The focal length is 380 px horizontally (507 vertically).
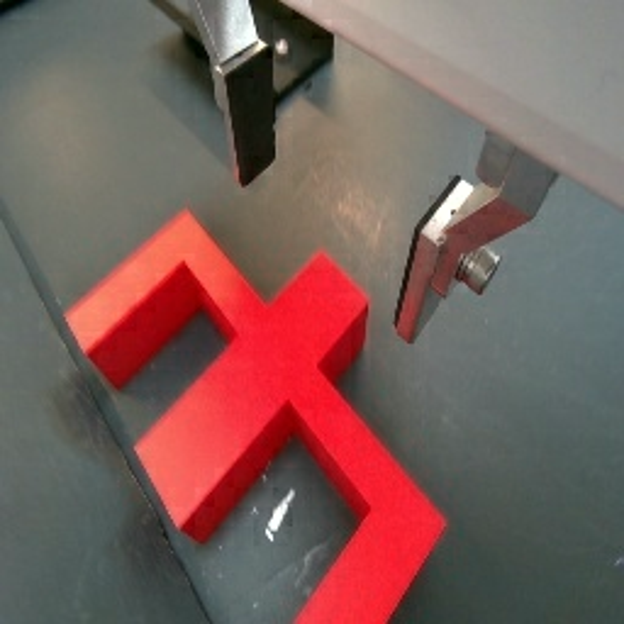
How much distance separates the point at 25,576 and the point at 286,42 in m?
0.27

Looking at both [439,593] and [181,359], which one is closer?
[439,593]

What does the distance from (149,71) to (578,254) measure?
1.016 feet

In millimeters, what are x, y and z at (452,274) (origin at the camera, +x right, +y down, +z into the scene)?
(45, -9, 115)

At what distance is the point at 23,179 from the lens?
255 millimetres

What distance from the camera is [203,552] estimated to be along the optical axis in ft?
0.51

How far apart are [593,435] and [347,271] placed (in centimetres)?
12.5

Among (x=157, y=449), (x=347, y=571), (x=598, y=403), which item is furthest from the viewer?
(x=598, y=403)

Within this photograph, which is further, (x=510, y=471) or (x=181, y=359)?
(x=181, y=359)

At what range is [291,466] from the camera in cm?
16.7

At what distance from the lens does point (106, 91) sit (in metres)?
0.29

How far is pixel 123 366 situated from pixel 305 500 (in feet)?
0.32

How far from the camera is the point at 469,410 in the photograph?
0.17 metres

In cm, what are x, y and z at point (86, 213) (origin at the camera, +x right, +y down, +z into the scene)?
(-13.8, -4.7, 23.8)

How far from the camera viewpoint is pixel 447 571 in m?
0.15

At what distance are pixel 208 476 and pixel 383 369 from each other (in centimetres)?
8.9

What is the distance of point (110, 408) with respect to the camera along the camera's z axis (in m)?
0.18

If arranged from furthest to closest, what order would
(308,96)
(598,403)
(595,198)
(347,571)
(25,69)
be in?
(25,69) → (308,96) → (595,198) → (598,403) → (347,571)

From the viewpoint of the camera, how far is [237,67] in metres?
0.15

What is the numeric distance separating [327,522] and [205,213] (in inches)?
5.94

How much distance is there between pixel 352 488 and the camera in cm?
13.9

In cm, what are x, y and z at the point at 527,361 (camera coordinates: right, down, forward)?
(10.6, 1.8, 18.0)

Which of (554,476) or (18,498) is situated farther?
(554,476)
